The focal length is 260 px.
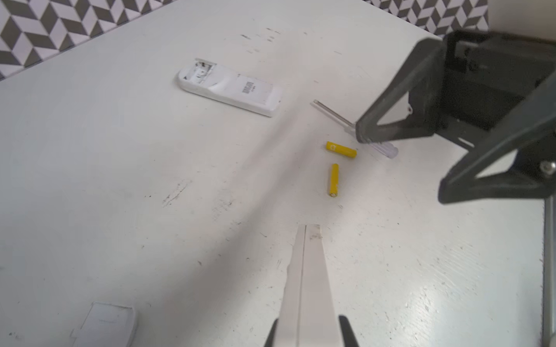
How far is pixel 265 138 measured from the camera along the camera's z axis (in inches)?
14.23

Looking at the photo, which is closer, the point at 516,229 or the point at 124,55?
the point at 516,229

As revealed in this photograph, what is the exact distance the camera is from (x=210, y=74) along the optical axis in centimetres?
39.6

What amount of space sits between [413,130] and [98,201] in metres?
0.32

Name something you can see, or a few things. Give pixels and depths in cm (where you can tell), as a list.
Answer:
- loose battery cover [99,340]: 22.7 cm
- clear-handled screwdriver [382,148]

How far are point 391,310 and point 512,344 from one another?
0.424ft

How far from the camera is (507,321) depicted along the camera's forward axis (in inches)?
9.98

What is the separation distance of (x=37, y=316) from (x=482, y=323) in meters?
0.41

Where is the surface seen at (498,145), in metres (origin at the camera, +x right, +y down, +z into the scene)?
(0.103, -0.012, 0.114)

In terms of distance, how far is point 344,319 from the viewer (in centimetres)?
7.4

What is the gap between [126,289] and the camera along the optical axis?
0.25 metres

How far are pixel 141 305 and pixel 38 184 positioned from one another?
17.6 cm

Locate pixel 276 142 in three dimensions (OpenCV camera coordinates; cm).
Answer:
(0.1, -3.8, 36.0)

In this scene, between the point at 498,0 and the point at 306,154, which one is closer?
the point at 498,0

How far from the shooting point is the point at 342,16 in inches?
22.30

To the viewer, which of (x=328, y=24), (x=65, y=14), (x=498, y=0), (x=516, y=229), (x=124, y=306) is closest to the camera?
(x=498, y=0)

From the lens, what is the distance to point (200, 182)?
0.32 metres

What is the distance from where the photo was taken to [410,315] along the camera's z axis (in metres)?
0.25
